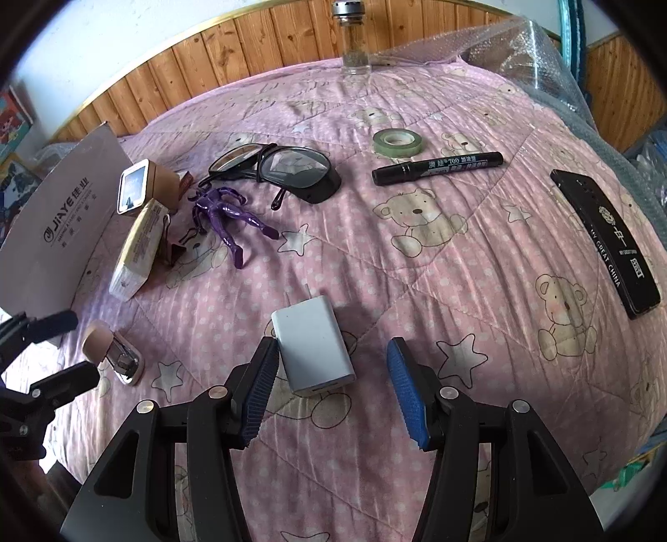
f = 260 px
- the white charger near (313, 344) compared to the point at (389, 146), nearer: The white charger near (313, 344)
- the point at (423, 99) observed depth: 300 mm
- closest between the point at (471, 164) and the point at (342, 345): The point at (342, 345)
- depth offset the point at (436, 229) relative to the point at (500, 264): 22 mm
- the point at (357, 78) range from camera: 398 mm
